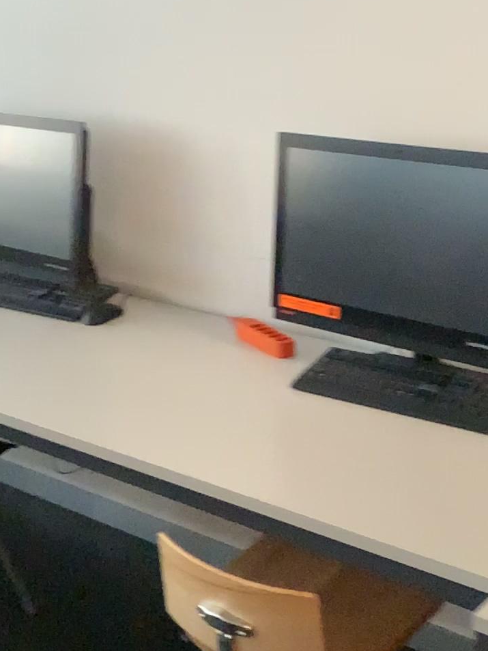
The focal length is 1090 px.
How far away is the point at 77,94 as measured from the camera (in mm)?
2805

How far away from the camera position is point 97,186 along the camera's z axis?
9.33 feet

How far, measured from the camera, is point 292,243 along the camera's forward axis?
2.23 metres

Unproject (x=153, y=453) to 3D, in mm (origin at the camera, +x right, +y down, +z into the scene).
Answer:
(-157, 224, 1921)

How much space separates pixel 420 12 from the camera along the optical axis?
2142 mm

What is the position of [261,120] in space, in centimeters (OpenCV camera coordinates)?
(4, -46, 246)

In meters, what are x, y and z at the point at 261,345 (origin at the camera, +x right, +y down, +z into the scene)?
(0.04, 0.04, 2.40)

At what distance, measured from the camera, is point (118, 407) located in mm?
2136

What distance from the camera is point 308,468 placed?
187cm

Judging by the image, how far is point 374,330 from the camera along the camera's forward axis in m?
2.30

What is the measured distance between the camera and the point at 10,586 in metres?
2.76

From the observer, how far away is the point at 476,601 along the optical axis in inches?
59.5
